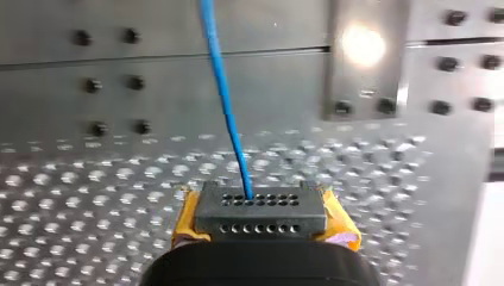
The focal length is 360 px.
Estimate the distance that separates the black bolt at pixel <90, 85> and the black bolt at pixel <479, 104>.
Straight line: 270 millimetres.
